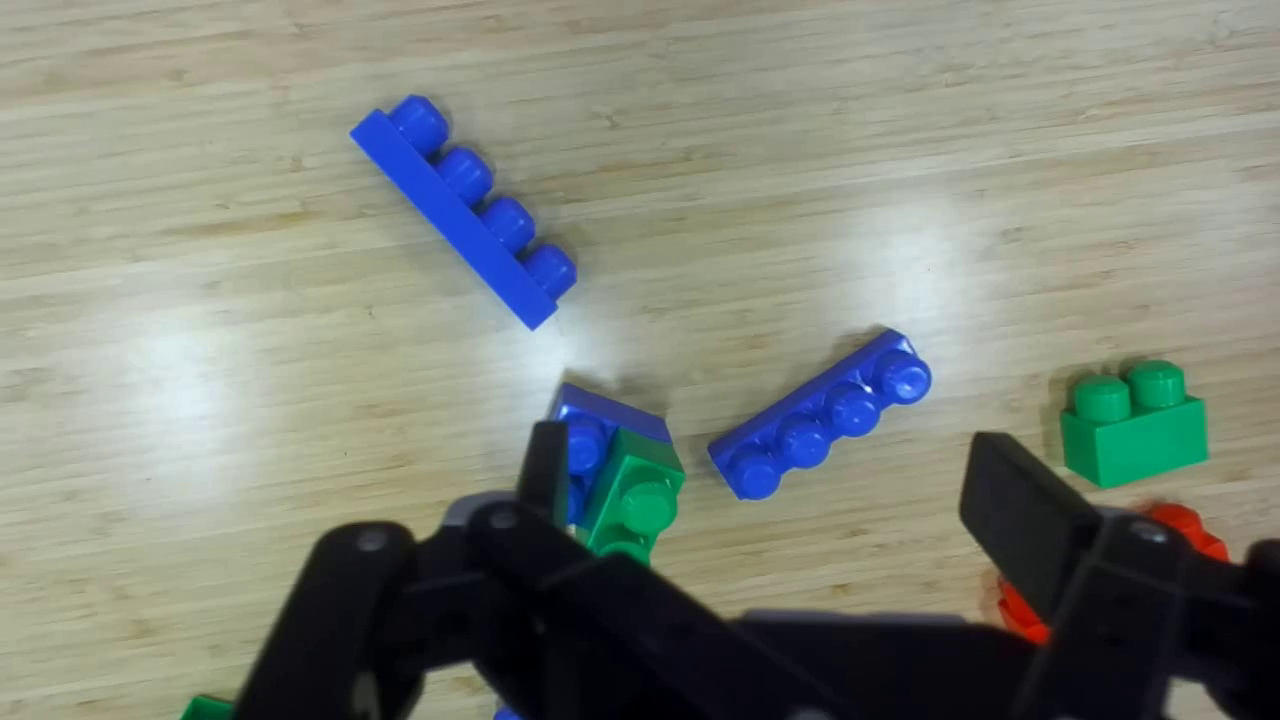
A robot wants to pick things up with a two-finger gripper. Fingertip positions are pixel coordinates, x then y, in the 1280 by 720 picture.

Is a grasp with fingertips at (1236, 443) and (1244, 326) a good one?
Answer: No

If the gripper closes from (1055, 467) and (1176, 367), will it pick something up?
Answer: Yes

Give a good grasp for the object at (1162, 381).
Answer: [[1064, 362], [1074, 488]]

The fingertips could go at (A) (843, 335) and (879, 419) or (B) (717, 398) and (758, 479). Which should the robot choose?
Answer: A

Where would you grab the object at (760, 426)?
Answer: [[754, 378], [868, 443]]

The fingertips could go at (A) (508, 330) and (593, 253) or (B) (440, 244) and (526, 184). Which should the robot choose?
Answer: B

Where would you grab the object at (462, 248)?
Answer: [[436, 246], [520, 170]]

